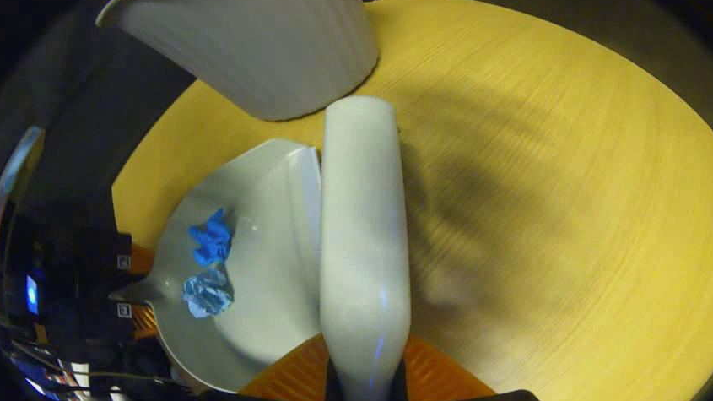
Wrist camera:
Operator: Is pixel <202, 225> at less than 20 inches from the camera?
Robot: yes
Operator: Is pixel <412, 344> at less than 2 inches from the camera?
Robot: no
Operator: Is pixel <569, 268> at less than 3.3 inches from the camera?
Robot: no
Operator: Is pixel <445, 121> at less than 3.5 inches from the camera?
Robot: no
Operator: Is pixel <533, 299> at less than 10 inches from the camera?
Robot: yes
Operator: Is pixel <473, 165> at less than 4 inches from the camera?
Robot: no
